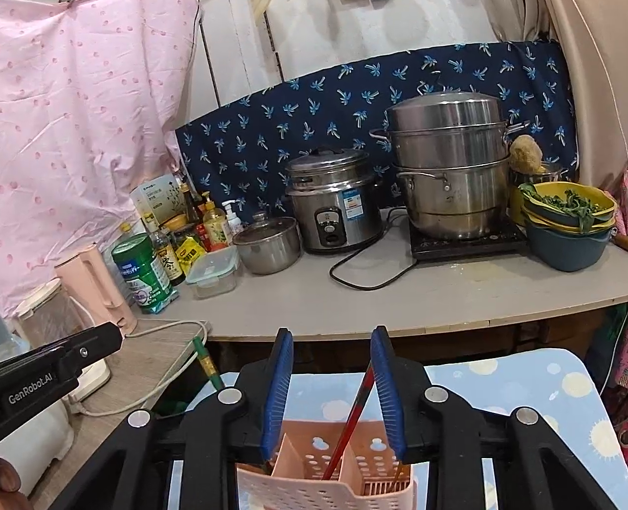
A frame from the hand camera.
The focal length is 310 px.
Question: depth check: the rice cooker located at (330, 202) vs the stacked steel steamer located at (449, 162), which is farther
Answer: the rice cooker

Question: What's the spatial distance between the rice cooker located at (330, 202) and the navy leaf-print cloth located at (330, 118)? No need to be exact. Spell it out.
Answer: thirty-six centimetres

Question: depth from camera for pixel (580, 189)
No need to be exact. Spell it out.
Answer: fifty-two centimetres

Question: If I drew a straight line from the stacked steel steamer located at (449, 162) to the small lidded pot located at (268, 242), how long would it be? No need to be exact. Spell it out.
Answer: forty-nine centimetres

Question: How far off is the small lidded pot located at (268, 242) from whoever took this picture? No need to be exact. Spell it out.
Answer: eighty centimetres

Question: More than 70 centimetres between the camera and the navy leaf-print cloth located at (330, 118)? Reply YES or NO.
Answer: YES

